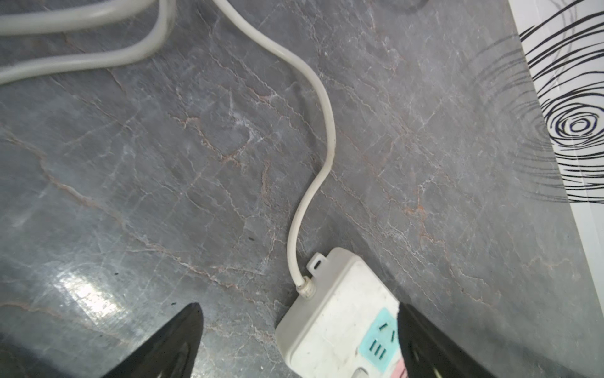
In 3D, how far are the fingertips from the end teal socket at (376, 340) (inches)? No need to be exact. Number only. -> 4
